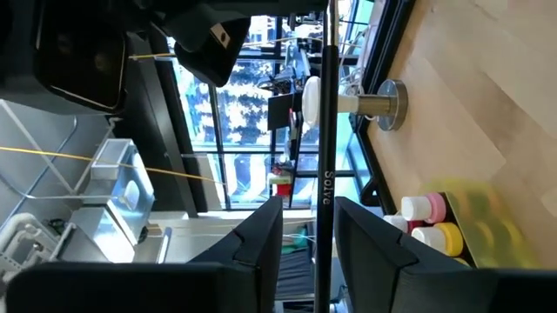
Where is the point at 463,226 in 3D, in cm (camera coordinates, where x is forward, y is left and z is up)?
(27.4, -17.9, -6.6)

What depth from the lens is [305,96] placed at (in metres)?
0.526

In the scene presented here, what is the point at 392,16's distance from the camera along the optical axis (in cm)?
52.5

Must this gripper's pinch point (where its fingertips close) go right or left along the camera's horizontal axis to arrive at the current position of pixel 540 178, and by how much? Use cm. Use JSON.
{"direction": "right", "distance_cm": 23.3}

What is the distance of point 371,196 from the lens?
1.987 ft

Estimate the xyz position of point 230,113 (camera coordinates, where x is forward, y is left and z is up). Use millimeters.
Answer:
(3697, 668, 601)

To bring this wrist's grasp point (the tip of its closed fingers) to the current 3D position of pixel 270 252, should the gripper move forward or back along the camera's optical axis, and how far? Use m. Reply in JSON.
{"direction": "back", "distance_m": 0.037}

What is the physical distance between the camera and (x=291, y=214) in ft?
16.282

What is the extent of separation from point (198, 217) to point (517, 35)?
4914mm

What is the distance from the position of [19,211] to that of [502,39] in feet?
10.571

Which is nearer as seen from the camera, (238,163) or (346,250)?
(346,250)

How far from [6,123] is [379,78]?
2888mm

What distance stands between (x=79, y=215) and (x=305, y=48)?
8.984 ft

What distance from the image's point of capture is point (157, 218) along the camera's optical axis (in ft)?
14.936

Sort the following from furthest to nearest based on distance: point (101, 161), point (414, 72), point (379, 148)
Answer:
point (101, 161) → point (379, 148) → point (414, 72)

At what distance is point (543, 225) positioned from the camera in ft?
0.847

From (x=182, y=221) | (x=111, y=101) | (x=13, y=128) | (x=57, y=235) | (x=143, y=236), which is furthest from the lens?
(x=182, y=221)

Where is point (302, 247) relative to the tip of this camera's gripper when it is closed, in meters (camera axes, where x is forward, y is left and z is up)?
(5.027, -0.378, -1.590)

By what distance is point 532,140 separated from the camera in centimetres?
26.9

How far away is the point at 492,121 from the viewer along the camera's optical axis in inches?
12.43

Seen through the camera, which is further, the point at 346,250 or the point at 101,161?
the point at 101,161

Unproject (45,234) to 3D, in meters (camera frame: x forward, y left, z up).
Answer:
(2.251, 1.902, -0.607)

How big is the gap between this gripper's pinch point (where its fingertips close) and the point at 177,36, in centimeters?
10.7

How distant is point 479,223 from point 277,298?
3.258 metres

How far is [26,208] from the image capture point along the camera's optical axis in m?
2.399

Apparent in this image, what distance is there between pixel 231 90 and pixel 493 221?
3.431 m
